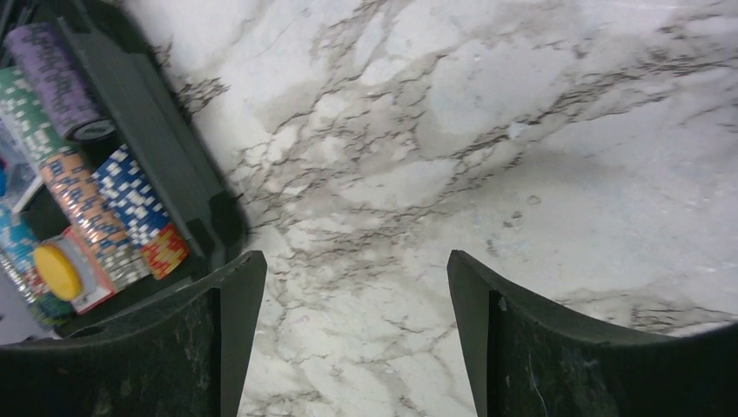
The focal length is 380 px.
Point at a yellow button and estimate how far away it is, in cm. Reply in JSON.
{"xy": [57, 271], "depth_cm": 30.1}
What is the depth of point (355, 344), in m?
0.287
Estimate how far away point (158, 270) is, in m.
0.253
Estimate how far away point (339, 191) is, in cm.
24.4
